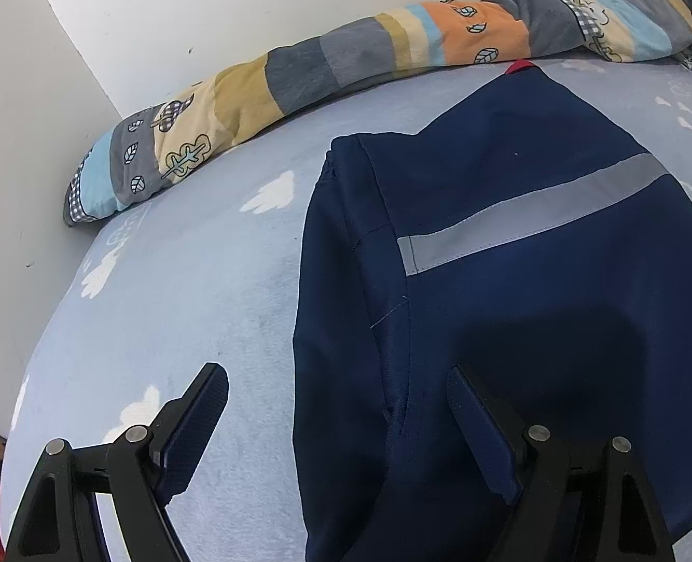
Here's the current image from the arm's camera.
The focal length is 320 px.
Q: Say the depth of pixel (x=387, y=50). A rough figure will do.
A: Around 43 cm.
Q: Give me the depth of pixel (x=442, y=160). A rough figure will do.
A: Around 21 cm.
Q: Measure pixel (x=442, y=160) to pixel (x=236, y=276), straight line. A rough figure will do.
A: Around 21 cm.
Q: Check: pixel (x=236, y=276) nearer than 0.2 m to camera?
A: No.
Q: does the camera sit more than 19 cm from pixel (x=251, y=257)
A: Yes.
